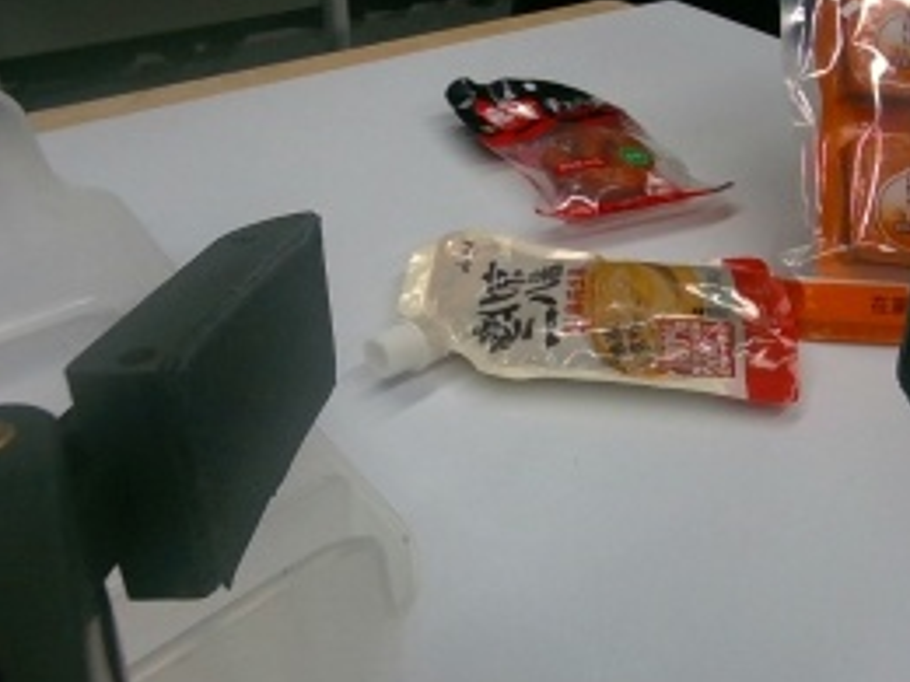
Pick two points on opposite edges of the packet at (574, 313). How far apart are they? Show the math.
Physical size ≈ 15.8 cm
Edge pixels: (400, 301), (791, 330)
Size in pixels = √((791 - 400)² + (330 - 301)²) = 392 px
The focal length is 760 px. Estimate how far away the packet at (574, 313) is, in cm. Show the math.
Distance from the camera = focal length × physical size / size in pixels = 760 × 15.8 / 392 = 30.6 cm
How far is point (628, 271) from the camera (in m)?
0.33
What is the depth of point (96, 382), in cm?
6.7
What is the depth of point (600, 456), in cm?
27.0
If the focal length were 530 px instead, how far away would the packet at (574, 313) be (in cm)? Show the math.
Distance from the camera = focal length × physical size / size in pixels = 530 × 15.8 / 392 = 21.4 cm
